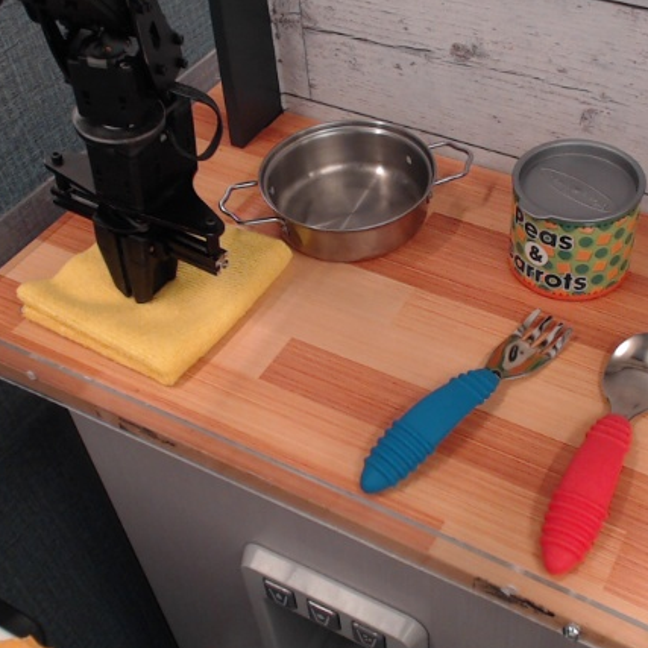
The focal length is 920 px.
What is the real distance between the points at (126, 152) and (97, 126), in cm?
1.6
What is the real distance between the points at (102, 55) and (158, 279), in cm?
13.3
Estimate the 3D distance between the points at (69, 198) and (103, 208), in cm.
2.5
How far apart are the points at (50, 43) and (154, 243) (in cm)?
10.6
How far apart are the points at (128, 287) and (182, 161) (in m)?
0.081
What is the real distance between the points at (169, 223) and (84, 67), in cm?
8.2
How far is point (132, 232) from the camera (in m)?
0.467
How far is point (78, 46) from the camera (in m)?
0.396
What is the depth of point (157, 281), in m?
0.473
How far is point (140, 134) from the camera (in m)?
0.412
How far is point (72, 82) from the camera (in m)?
0.400
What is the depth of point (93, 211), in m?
0.462
